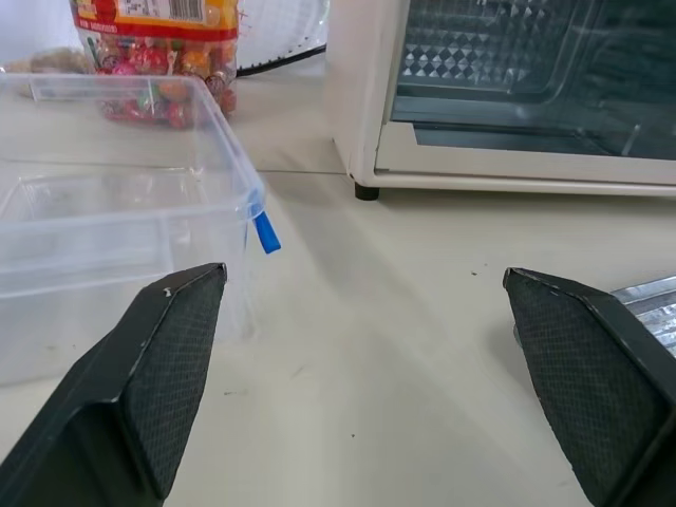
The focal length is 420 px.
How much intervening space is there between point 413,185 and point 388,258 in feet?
0.19

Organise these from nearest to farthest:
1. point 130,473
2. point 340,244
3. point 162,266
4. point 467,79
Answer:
point 130,473 < point 162,266 < point 340,244 < point 467,79

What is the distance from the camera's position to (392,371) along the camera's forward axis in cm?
17.4

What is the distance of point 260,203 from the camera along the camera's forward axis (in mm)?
151

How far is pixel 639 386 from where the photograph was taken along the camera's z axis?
0.06 m

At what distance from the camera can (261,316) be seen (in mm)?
195

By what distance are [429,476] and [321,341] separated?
2.78 inches

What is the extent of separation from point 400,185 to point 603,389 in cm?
21.3

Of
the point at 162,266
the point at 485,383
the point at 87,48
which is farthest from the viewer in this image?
the point at 87,48

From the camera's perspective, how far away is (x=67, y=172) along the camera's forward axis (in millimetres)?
316

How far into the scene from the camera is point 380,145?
255mm

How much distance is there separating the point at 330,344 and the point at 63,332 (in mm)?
106

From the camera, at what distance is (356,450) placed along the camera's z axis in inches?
5.64

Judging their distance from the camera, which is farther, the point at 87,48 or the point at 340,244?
the point at 87,48

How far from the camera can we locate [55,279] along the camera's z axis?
0.446 feet

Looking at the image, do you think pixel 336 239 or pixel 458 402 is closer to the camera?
pixel 458 402

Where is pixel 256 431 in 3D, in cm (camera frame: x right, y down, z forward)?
(-2.9, 6.2, 14.6)

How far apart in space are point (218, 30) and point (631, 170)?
1.146ft

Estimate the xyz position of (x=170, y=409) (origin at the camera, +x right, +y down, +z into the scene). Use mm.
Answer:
(-28, 26, 70)

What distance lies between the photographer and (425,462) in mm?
141

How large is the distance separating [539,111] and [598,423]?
17.71 inches

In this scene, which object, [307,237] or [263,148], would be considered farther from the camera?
[263,148]

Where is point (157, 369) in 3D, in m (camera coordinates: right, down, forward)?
(-0.028, 0.018, 0.066)
